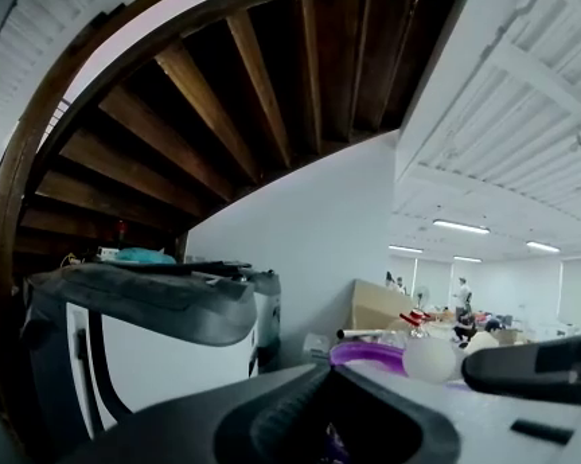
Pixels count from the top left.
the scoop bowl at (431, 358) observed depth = 0.12 meters.
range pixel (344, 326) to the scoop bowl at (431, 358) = 1.35 meters.
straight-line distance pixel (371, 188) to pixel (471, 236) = 3.81 meters.
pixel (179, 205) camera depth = 1.42 meters.
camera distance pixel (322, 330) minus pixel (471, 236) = -1.99 meters.
